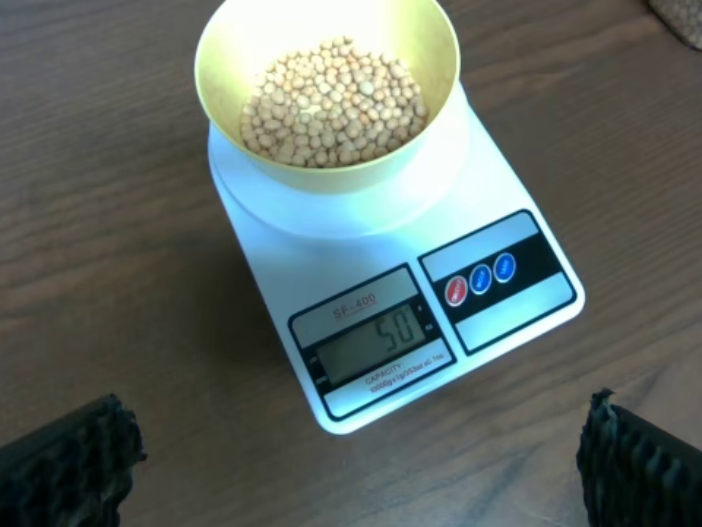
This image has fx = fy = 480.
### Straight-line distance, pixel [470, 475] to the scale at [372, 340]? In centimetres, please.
The 3D distance between pixel [470, 475] and the scale at [372, 340] comes to 8.1 centimetres.

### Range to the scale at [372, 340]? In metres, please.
From the lens, the scale at [372, 340] is about 0.233 metres away.

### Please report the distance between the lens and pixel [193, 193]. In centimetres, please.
Along the camera's viewing axis, pixel [193, 193] is 28.4 centimetres out.

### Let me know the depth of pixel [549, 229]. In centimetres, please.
Relative to the camera, pixel [549, 229] sits at a depth of 25.1 centimetres.

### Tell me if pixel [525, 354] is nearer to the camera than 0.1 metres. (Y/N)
N

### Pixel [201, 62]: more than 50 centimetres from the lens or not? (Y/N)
N

